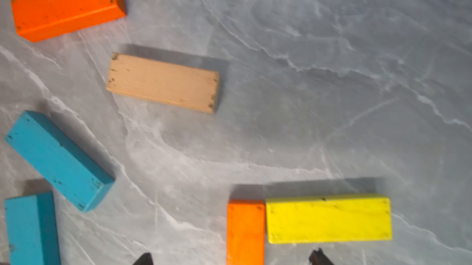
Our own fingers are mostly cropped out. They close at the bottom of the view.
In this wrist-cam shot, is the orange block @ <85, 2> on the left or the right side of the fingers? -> left
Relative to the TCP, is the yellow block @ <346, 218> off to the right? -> Yes
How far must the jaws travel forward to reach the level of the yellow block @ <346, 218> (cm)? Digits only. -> 5.3
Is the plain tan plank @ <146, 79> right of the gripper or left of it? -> left
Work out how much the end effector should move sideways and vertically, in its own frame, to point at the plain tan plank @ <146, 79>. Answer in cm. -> left 7.2, then up 5.9
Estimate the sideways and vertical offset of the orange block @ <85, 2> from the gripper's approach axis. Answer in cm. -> left 12.5, then up 11.2
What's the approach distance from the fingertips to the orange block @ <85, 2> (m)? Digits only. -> 0.140
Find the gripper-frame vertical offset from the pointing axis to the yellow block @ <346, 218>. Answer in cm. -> down 2.4
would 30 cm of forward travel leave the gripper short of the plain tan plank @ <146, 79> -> No
